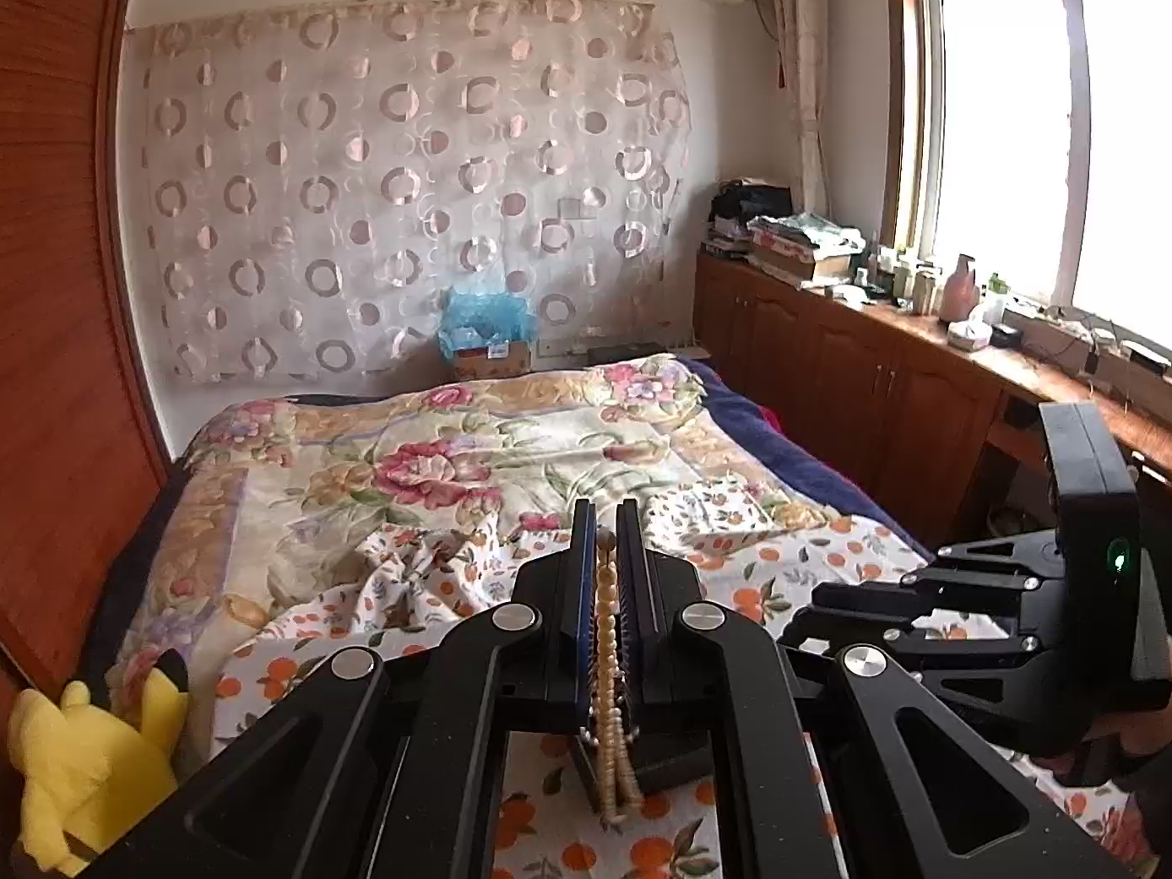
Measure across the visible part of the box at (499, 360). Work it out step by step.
Physical span ≈ 30.3 cm
Edge pixels: (451, 365), (531, 357)
Span in the image = sqrt((531 - 451)^2 + (365 - 357)^2) = 80 px
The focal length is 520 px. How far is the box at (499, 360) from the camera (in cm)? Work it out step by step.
Distance from the camera = focal length * physical span / span in the image = 520 * 30.3 / 80 = 196.9 cm
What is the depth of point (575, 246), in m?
2.086
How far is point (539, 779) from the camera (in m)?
0.272
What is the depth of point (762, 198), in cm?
204.8
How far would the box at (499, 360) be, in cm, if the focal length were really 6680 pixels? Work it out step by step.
Distance from the camera = focal length * physical span / span in the image = 6680 * 30.3 / 80 = 2530.1 cm
